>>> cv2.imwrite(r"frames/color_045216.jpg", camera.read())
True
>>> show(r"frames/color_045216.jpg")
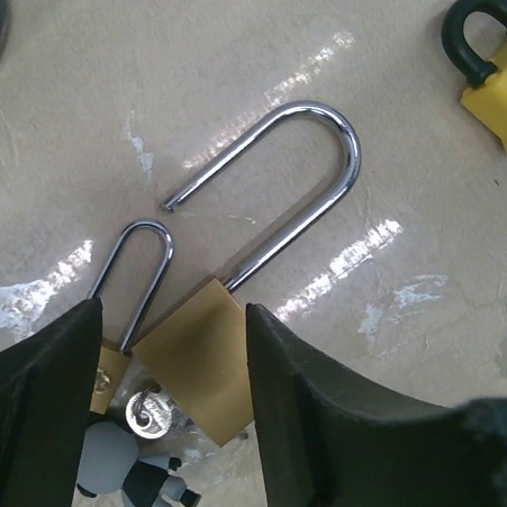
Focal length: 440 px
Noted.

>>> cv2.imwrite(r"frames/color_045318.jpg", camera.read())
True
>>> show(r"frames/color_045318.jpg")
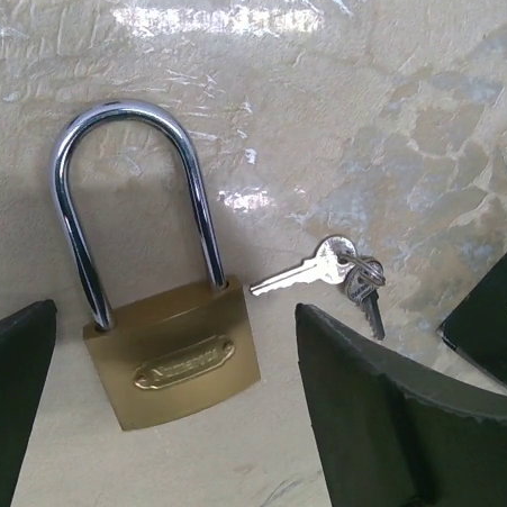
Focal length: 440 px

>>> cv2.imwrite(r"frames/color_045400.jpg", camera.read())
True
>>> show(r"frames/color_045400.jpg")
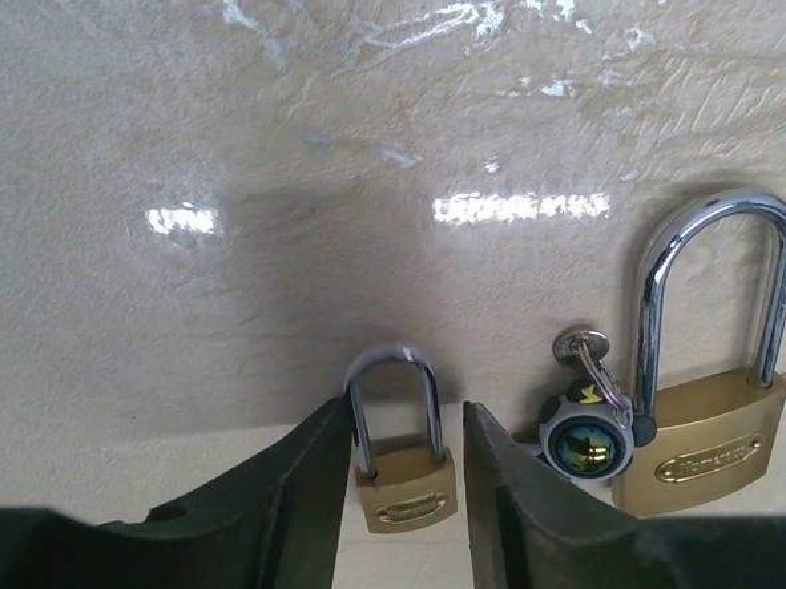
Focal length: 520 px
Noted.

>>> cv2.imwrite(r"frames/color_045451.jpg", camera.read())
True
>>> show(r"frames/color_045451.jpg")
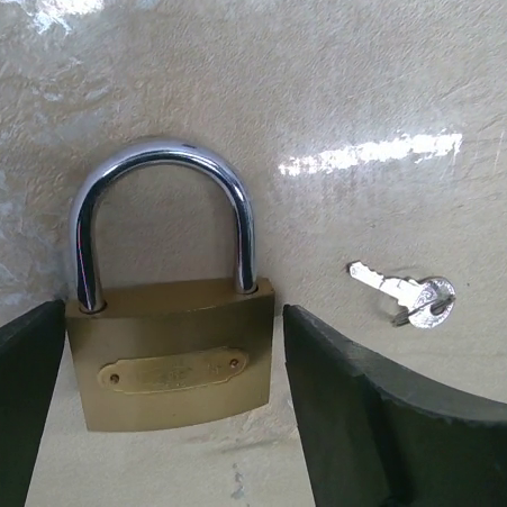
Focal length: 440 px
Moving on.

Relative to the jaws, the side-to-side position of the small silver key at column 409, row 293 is 8.4 centimeters to the right.
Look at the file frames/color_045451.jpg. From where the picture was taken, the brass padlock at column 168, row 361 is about 13.9 centimeters away.
